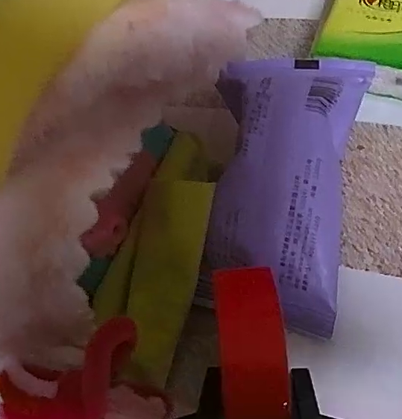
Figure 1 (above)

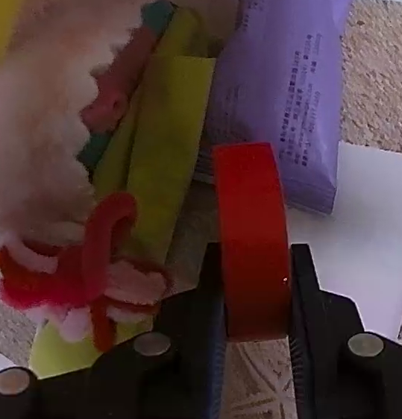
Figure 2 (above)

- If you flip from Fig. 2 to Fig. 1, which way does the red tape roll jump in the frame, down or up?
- Down.
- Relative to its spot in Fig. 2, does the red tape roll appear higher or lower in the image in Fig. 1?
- Lower.
